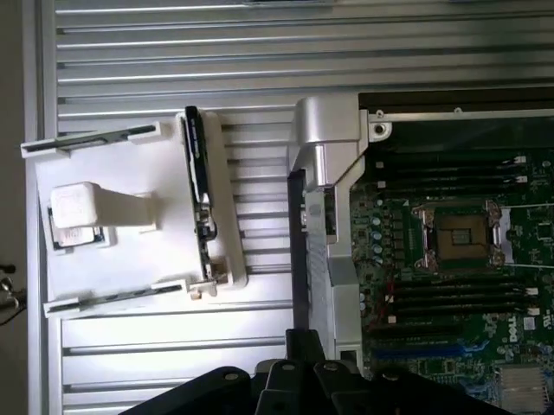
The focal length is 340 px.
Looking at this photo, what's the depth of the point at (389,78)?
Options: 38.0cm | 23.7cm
38.0cm
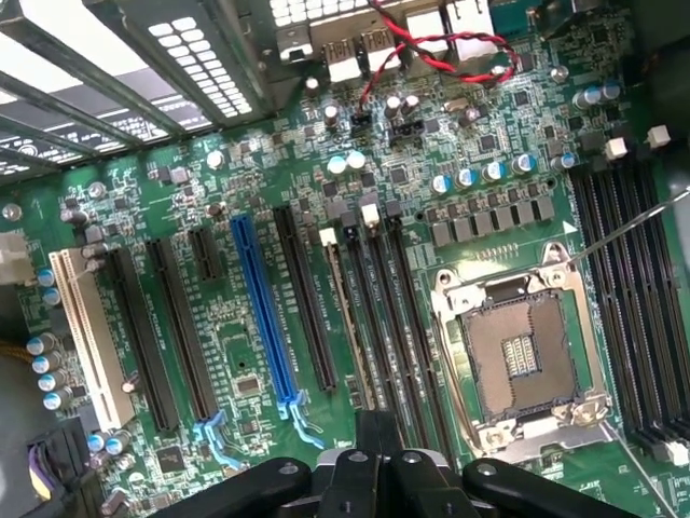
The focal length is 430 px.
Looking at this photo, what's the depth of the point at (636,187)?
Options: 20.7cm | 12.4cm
20.7cm
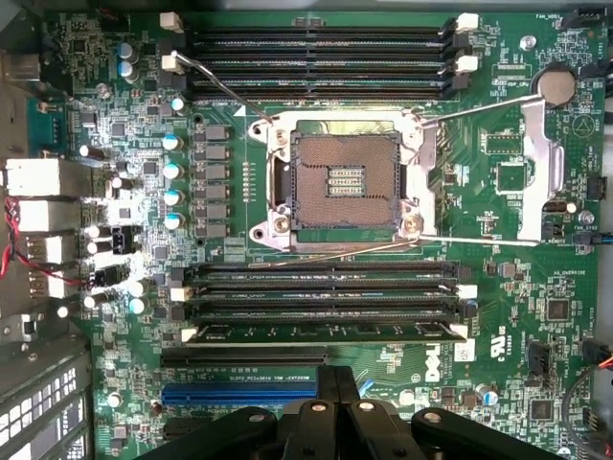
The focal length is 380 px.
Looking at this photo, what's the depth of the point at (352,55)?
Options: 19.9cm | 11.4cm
19.9cm
